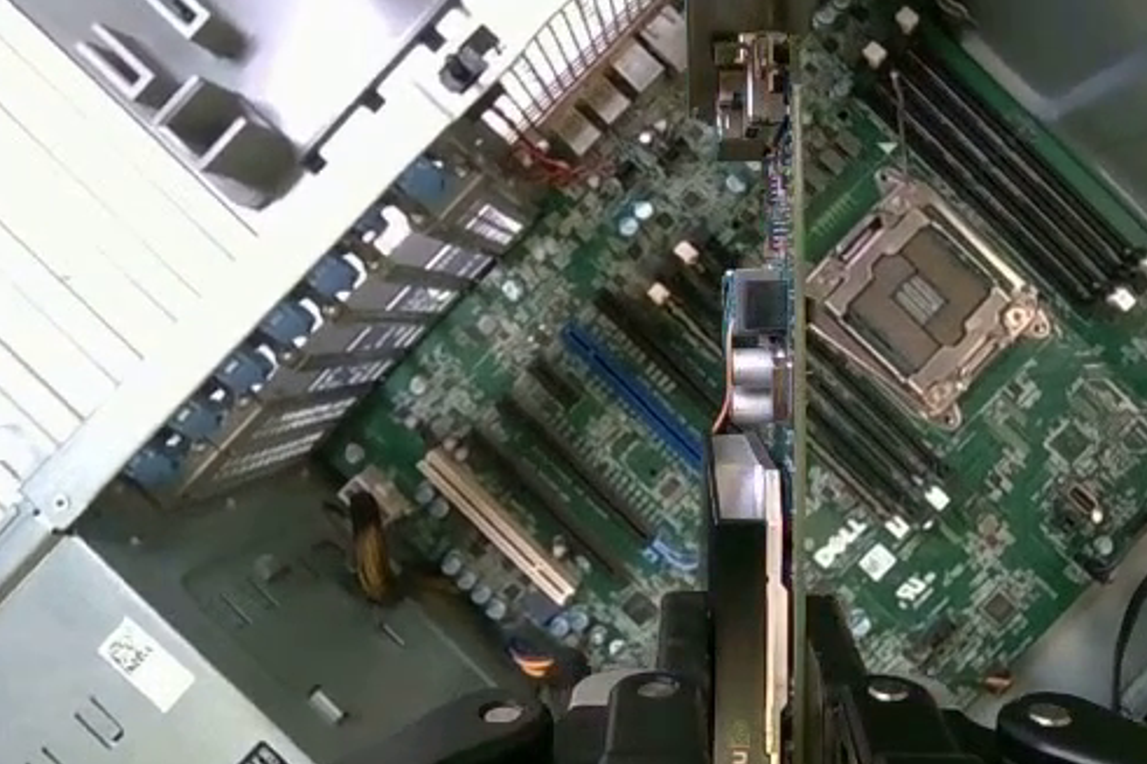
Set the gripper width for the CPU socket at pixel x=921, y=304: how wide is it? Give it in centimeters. ~8.1 centimeters
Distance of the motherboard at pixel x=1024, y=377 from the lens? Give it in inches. ~15.8 inches
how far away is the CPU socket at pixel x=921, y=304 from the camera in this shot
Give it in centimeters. ~39.9 centimeters
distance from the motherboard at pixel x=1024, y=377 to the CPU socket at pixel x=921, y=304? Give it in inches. ~2.2 inches
